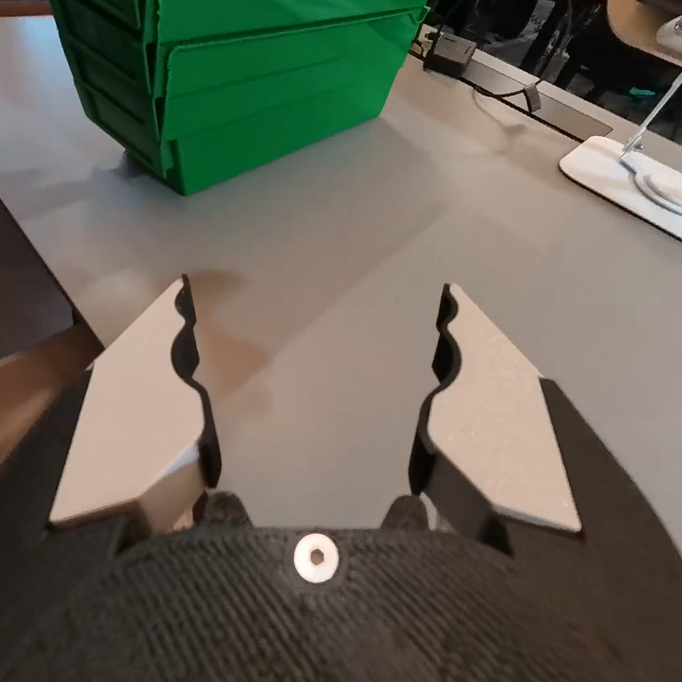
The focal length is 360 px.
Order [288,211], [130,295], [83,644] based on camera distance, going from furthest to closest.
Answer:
1. [288,211]
2. [130,295]
3. [83,644]

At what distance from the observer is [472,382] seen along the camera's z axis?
8.7cm

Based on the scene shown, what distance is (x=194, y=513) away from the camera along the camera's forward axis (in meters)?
0.075

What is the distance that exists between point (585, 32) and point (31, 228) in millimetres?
2190

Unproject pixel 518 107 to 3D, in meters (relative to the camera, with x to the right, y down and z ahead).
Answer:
(0.251, -0.336, 0.500)

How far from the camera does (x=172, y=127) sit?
20.4cm

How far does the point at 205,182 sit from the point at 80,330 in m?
0.138

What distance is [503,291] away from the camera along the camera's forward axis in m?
0.276

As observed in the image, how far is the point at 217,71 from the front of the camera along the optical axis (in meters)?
0.200

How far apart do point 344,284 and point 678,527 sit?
21.8cm

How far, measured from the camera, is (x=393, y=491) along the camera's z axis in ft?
0.594

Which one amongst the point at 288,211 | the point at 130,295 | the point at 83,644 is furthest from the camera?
the point at 288,211

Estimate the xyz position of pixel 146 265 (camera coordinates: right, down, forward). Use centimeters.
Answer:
(-12.2, -4.9, 21.6)

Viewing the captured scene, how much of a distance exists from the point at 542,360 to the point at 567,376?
0.017m

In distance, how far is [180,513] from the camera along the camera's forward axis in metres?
0.071

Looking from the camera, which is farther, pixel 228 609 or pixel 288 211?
pixel 288 211

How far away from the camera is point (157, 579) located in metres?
0.049

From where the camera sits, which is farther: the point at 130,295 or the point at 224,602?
the point at 130,295

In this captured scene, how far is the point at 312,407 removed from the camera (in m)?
0.194

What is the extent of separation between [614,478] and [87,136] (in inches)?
14.84

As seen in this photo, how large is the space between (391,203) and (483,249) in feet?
0.281

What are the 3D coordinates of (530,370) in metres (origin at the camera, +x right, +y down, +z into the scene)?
(0.045, 0.006, 0.092)
